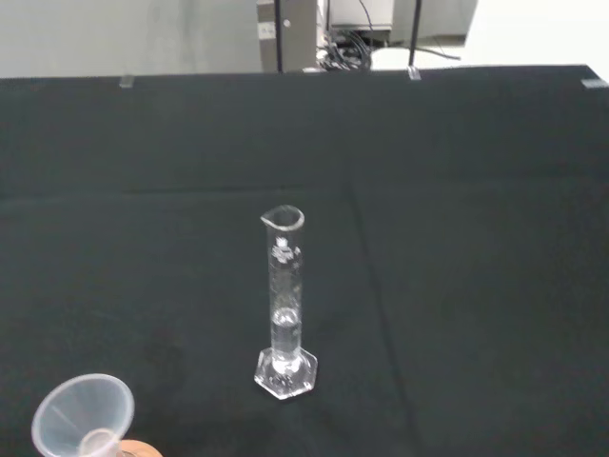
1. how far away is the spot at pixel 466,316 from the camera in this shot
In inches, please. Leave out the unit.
24.5
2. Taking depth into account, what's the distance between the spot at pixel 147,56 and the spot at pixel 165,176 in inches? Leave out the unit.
51.8
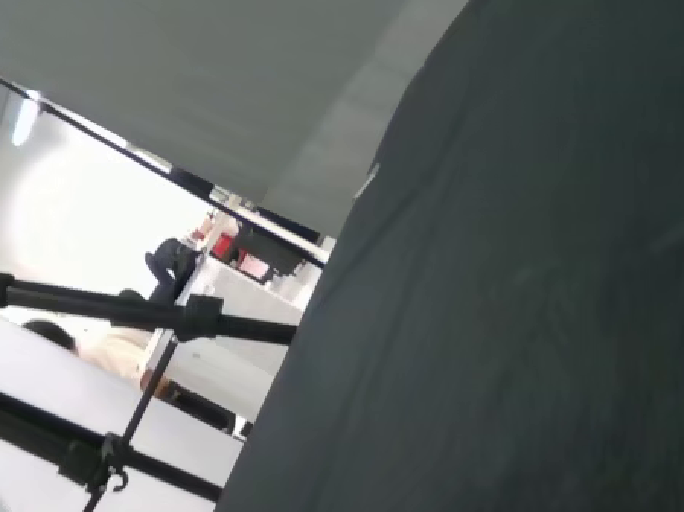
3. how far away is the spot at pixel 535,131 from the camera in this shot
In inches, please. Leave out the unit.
17.2
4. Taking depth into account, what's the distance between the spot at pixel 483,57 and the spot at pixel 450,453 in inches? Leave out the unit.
15.9
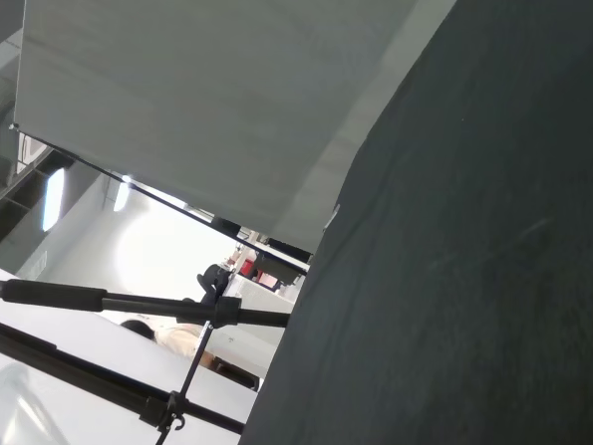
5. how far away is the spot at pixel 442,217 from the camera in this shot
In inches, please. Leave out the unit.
14.2
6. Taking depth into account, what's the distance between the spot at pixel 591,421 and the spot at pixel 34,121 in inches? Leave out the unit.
62.0
